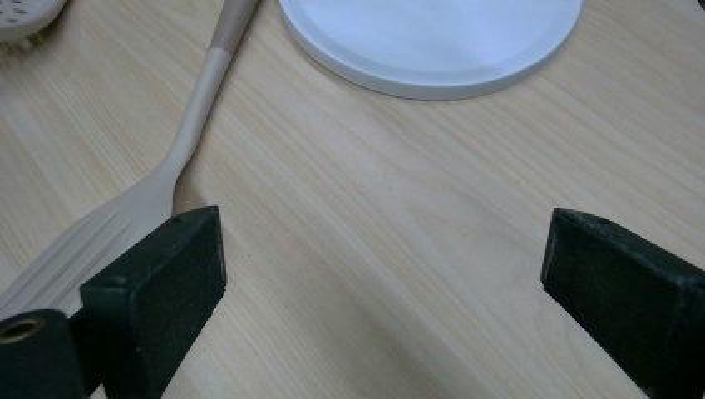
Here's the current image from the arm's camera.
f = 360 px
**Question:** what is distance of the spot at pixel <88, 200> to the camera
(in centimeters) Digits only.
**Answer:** 19.5

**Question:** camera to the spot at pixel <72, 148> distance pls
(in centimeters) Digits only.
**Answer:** 20.8

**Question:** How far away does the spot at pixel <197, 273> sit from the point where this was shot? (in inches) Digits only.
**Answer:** 3.2

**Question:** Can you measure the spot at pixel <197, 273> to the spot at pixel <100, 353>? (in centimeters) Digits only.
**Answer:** 2.3

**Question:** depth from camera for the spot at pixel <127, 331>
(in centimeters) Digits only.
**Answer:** 6.0

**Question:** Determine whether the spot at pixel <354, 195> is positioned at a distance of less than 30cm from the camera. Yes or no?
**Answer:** yes

